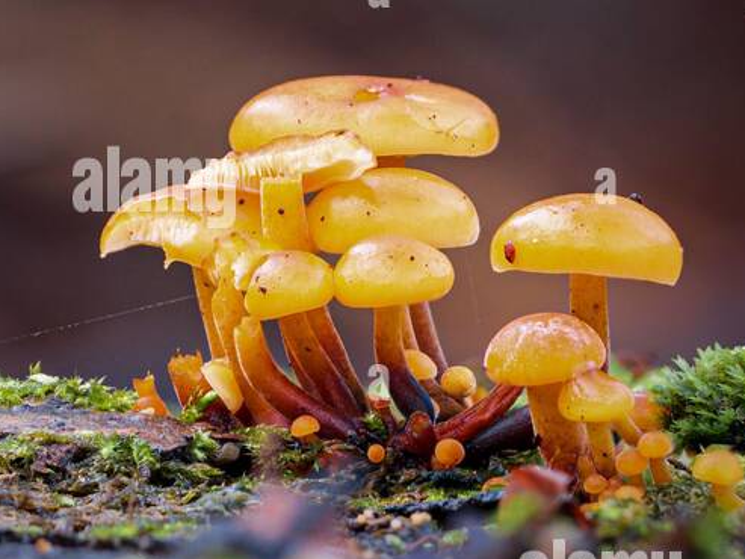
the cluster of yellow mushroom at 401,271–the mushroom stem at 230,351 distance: 4 cm
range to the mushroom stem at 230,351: 30 cm
